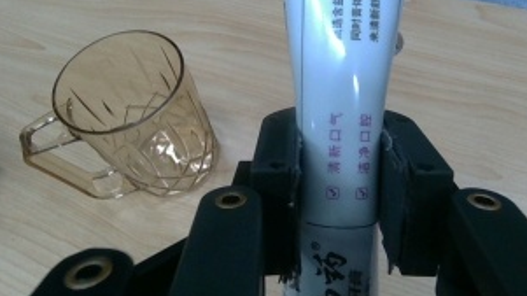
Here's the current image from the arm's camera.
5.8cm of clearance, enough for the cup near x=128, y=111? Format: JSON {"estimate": false}
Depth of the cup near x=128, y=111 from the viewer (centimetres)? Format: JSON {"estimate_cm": 29}
